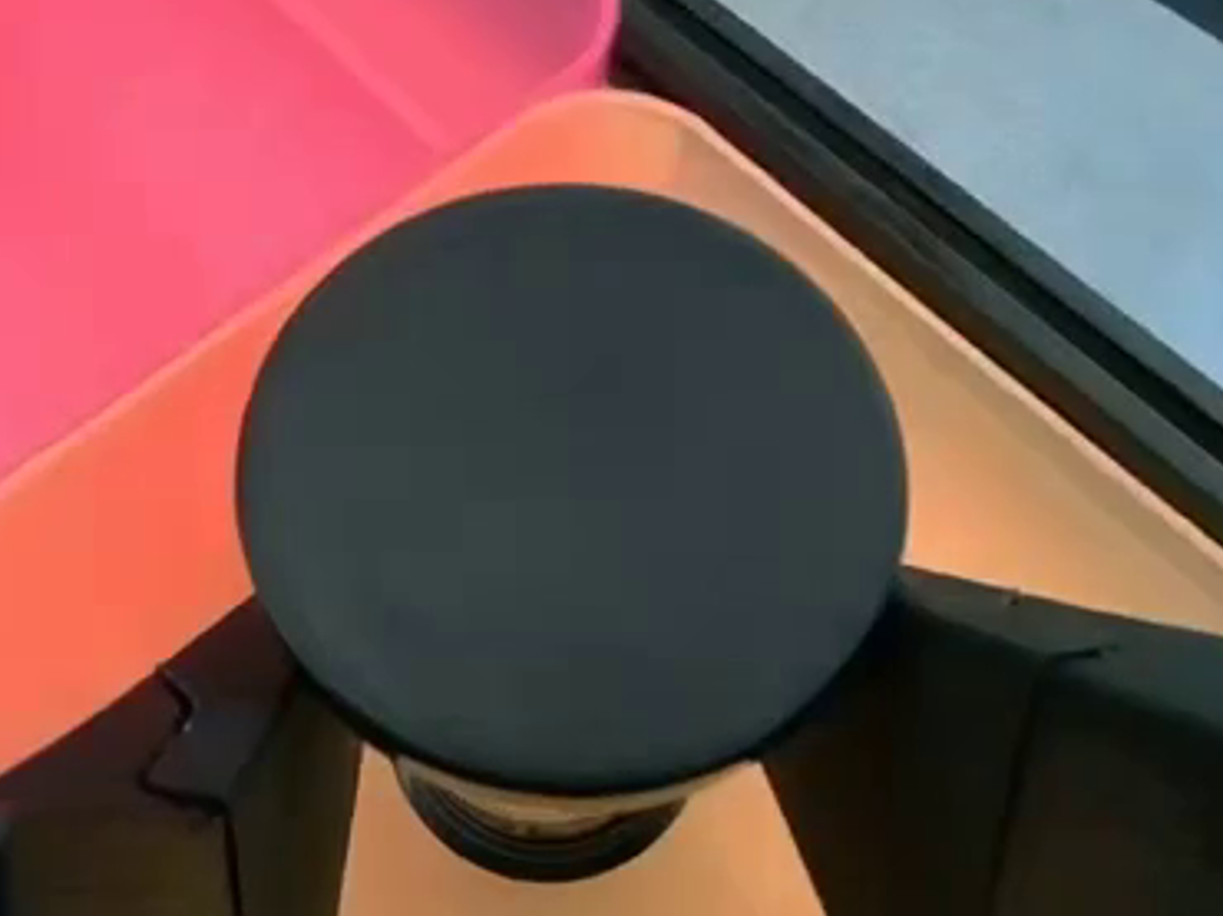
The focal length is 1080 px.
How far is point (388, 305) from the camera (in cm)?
8.1
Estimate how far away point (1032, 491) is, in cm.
14.3
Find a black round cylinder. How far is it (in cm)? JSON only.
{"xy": [570, 474], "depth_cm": 7.5}
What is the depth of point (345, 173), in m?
0.231
